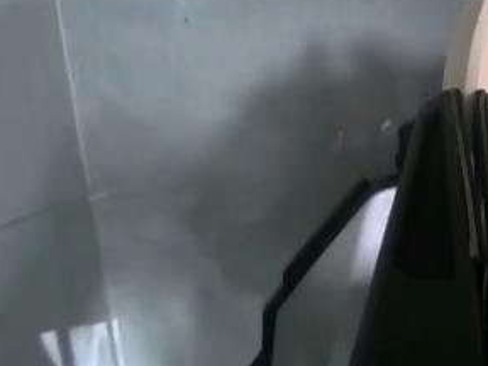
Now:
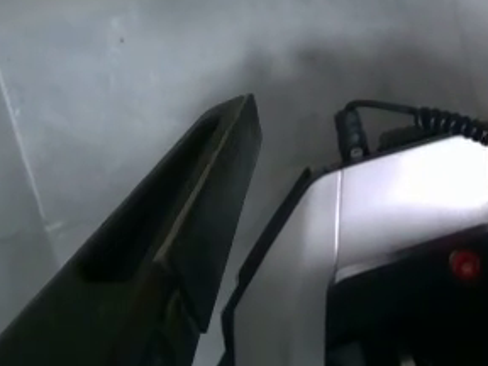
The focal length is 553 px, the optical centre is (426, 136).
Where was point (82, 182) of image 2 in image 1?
[130, 156]
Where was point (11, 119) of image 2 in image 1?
[69, 86]
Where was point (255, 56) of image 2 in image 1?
[313, 52]
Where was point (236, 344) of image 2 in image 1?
[274, 344]
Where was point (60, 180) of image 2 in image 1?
[109, 151]
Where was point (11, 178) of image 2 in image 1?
[64, 145]
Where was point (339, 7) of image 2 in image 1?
[404, 12]
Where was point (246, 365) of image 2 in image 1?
out of view
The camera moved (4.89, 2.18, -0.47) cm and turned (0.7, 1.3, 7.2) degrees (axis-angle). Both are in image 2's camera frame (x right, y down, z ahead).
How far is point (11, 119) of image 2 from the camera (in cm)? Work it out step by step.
Match in image 1: (69, 86)
Lens distortion: too large to triangulate
Depth by eye ≈ 63.6 cm
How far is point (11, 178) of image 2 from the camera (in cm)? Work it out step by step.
Match in image 1: (64, 145)
Lens distortion: too large to triangulate
Depth by eye ≈ 61.0 cm
